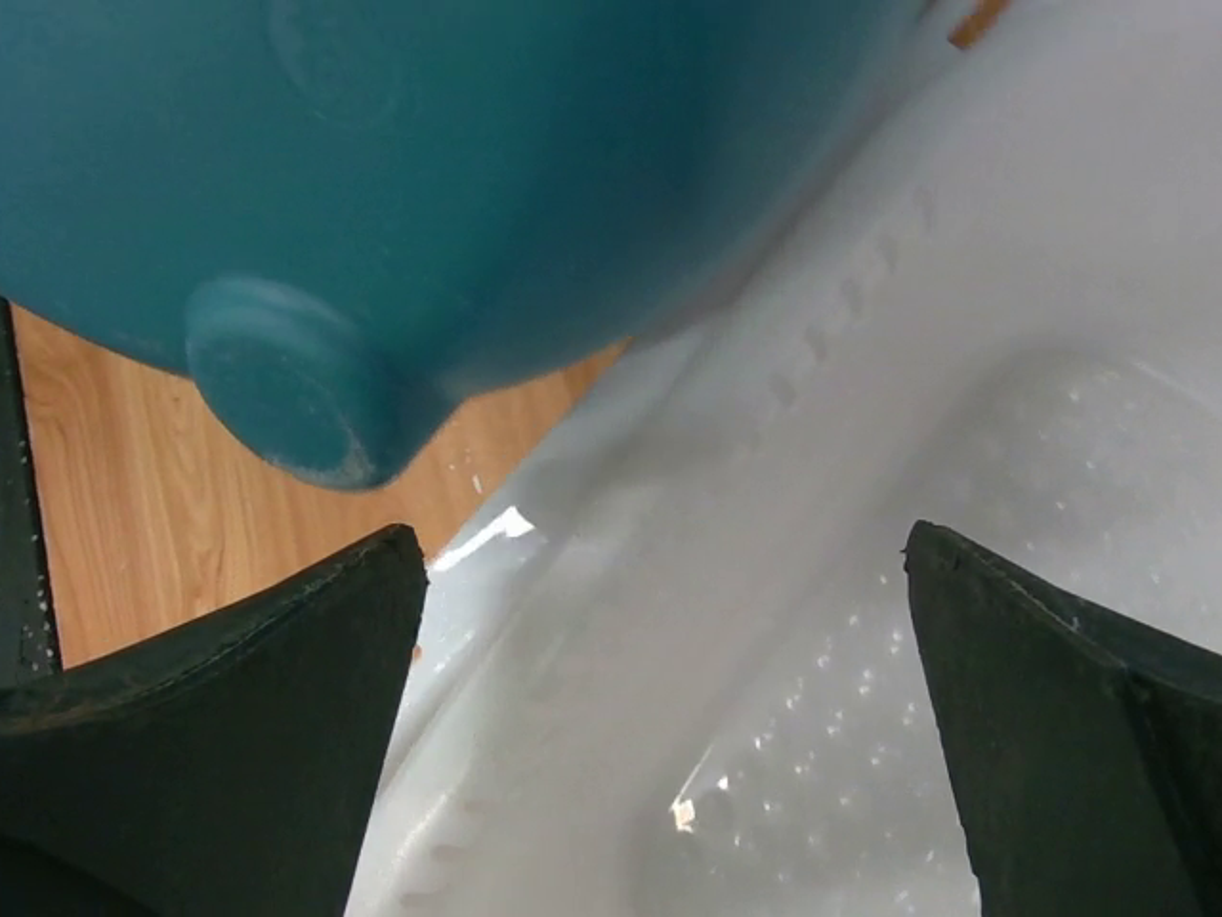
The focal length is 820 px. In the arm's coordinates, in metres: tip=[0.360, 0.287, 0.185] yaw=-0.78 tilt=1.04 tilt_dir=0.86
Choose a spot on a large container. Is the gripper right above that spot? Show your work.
Large container: pixel (350, 201)
Going straight down, the gripper lands at: (658, 558)
Offset right in the image ≈ -0.025 m
Offset up in the image ≈ 0.040 m
Image right, in the arm's axes = (cos(yaw), sin(yaw)) = (cos(-0.78), sin(-0.78)) = (0.711, -0.703)
Image up, in the arm's axes = (-sin(yaw), cos(yaw)) = (0.703, 0.711)
Move = offset right × image right + offset up × image up = -0.025 × (0.711, -0.703) + 0.040 × (0.703, 0.711) = (0.010, 0.046) m
New position = tip + move = (0.360, 0.287) + (0.010, 0.046) = (0.370, 0.333) m
Distance to move = √(0.010² + 0.046²) = 0.047 m
Lined up (within 0.02 m)? 0.047 ≥ 0.02, so no
